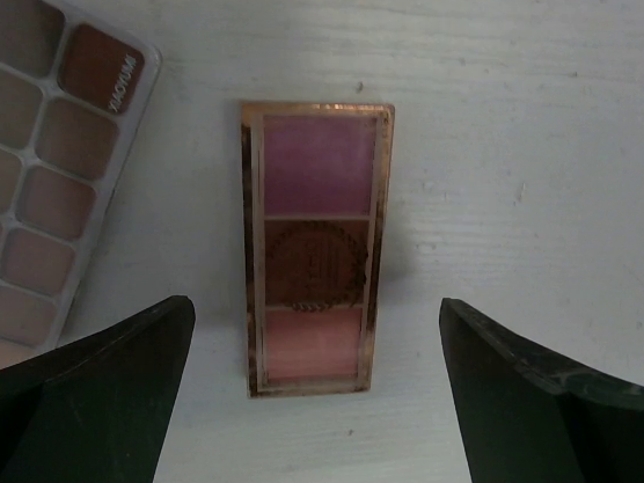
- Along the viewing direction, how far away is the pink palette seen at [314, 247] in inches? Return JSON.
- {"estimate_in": 6}
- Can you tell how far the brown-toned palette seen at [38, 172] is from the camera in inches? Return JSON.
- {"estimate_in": 5}
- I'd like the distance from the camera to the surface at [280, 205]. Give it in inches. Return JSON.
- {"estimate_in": 6}
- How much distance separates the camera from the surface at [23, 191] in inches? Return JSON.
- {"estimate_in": 5}
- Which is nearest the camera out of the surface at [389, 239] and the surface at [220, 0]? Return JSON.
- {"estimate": "surface at [220, 0]"}
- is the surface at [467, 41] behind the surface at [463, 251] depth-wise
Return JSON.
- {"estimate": false}
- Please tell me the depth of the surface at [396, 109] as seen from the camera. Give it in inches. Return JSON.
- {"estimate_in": 6}
